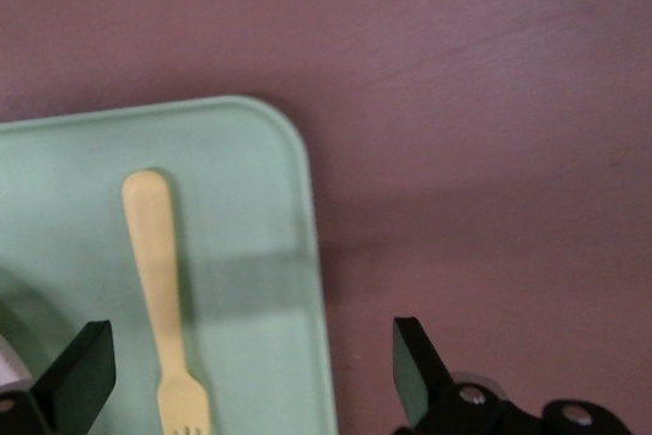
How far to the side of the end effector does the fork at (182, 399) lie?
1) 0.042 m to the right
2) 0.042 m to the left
2
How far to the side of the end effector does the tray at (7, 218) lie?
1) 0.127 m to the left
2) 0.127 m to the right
1
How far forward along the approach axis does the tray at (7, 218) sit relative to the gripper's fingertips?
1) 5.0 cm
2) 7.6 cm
2
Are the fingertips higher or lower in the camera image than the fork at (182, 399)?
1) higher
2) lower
1
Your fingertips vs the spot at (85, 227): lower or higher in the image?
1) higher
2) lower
2
